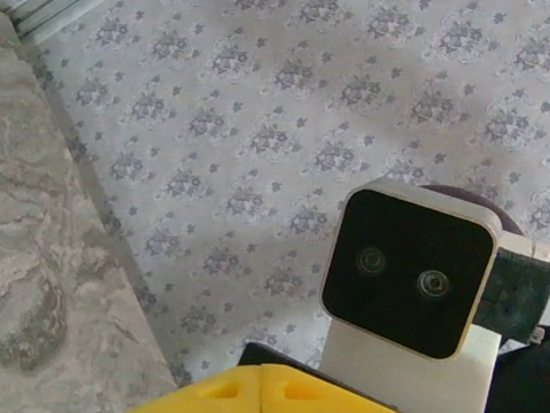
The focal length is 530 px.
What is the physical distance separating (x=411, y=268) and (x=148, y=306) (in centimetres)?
62.5

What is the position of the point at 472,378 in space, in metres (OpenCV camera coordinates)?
(0.057, 0.050, 0.154)

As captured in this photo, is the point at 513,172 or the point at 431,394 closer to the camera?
the point at 431,394

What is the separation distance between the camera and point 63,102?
0.732 m

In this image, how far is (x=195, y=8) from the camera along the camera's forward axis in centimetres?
68.6

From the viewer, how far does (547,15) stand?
1.993 feet

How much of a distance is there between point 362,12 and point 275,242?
30.6 centimetres

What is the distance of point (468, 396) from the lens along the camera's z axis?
0.155 metres

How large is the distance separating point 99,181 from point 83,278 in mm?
201

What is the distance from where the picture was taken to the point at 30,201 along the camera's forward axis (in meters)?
0.540

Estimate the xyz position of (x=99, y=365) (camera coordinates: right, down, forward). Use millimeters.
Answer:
(-179, 162, 530)

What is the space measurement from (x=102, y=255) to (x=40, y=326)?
0.518ft

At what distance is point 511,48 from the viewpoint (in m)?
0.617

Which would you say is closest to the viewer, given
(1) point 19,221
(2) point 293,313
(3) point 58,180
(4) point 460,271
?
(4) point 460,271

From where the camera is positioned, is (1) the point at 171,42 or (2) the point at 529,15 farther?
(1) the point at 171,42

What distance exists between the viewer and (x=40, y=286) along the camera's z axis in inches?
19.66

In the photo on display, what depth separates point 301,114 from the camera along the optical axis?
2.195 ft

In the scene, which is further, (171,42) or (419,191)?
(171,42)

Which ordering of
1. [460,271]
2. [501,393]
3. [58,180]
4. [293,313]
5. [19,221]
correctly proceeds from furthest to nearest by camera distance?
[293,313], [58,180], [19,221], [501,393], [460,271]

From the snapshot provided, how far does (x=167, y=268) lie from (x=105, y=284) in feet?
0.414

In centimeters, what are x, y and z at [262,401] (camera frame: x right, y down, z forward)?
(-0.2, 2.8, 7.6)

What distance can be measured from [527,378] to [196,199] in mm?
540

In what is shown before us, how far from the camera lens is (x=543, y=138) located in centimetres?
61.8
